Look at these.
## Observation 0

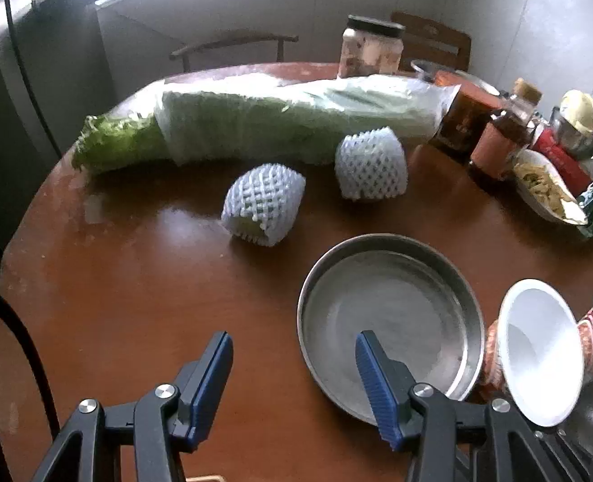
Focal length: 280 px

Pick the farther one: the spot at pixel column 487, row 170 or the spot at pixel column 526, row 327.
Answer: the spot at pixel column 487, row 170
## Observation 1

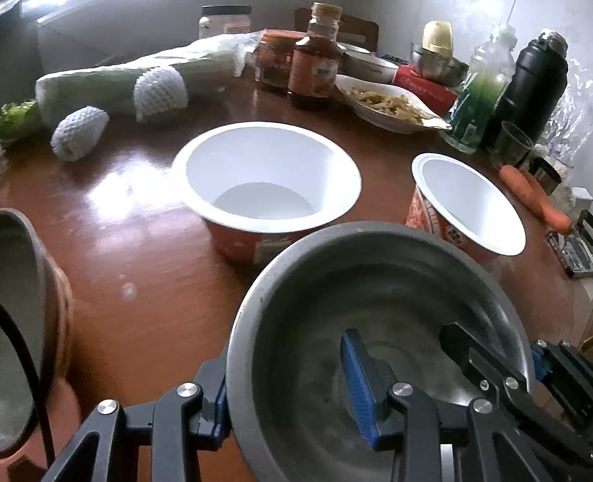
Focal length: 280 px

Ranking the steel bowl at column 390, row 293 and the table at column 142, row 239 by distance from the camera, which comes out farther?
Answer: the table
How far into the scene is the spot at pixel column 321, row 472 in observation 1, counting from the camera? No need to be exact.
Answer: 0.08 m
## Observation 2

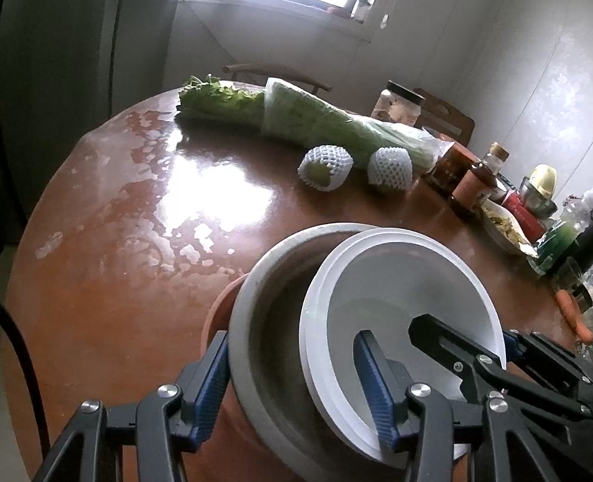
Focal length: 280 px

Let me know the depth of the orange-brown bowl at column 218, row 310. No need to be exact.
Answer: 0.14 m
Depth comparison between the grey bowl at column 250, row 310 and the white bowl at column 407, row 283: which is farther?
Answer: the white bowl
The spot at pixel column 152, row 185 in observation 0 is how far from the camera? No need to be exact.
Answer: 0.25 m
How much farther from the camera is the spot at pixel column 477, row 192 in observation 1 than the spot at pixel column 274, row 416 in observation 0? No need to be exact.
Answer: 0.07 m
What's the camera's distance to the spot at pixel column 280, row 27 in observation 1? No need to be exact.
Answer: 1.02 m
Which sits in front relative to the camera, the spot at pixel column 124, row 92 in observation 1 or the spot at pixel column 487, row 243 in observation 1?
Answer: the spot at pixel column 487, row 243 in observation 1
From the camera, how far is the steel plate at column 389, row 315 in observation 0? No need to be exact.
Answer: 0.19 m
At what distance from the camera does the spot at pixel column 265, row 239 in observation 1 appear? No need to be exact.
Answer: 0.14 m
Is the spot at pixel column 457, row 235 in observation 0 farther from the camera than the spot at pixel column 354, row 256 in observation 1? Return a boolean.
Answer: true
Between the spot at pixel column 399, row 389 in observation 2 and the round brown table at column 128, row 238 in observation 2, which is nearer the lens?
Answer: the spot at pixel column 399, row 389 in observation 2
